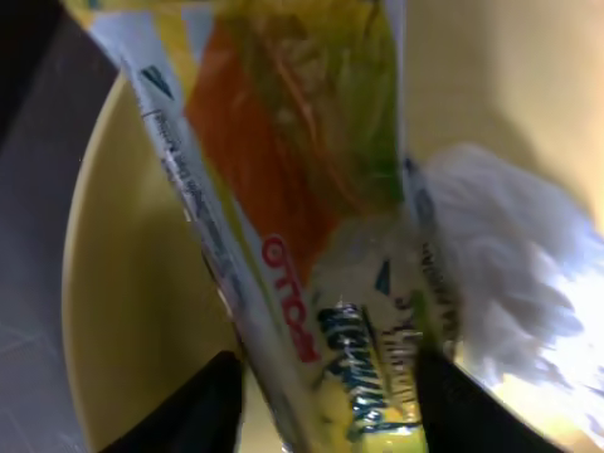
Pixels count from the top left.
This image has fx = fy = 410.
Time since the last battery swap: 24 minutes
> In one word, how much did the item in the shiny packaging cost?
Unknown
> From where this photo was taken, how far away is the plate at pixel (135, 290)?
Around 8.8 centimetres.
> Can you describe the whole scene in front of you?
A shiny, colorful wrapper in orange, green and yellow with red lettering is close to the camera, with dark gripper fingertips at the bottom edge. Behind it is a pale yellow, round-edged surface with something white and crumpled on the right. The surroundings on the left are dark.
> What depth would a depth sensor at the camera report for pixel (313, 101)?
About 7.2 centimetres from the camera.
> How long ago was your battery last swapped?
24 minutes ago
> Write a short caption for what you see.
Colorful wrapper held near a gripper
